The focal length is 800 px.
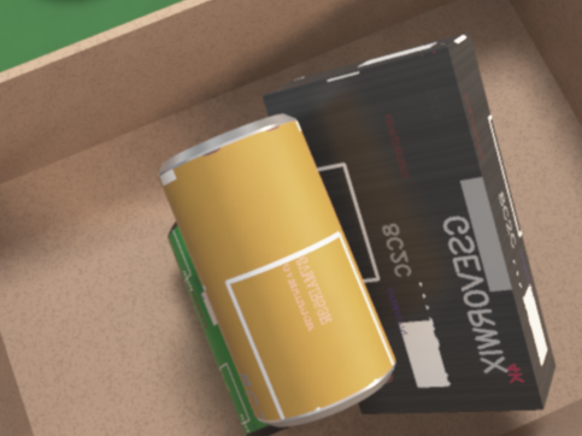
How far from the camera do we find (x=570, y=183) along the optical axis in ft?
1.609

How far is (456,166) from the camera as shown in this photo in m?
0.346

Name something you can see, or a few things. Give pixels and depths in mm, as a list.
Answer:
- can (277, 272): 323 mm
- box (429, 227): 361 mm

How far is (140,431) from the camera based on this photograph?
455 mm

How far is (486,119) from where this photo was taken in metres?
0.363

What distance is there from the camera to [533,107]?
50.2 cm

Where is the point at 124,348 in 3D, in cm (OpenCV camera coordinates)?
(-9.6, 7.6, 46.6)

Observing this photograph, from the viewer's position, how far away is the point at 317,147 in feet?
1.215

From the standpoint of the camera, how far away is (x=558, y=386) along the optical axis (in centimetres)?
46.2

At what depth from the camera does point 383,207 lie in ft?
1.204
